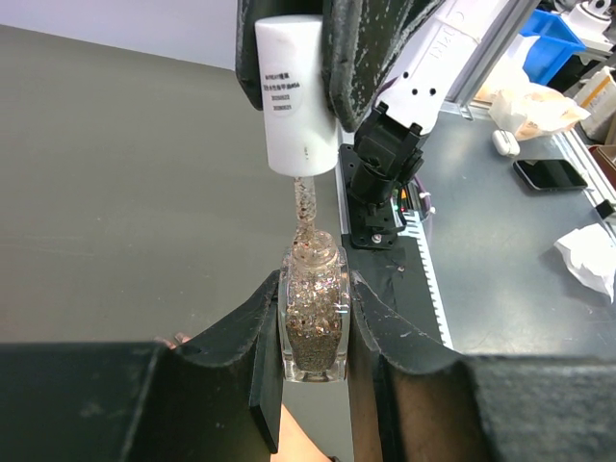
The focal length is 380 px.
the white cap @ (x=289, y=95) distance from lens: 7.4cm
closest to lens, the brush stem @ (x=303, y=207) or point (x=531, y=440): point (x=531, y=440)
straight-line distance the glitter polish bottle @ (x=314, y=333) to point (x=199, y=85): 62.5cm
deeper of the glitter polish bottle @ (x=314, y=333) and point (x=271, y=284): point (x=271, y=284)
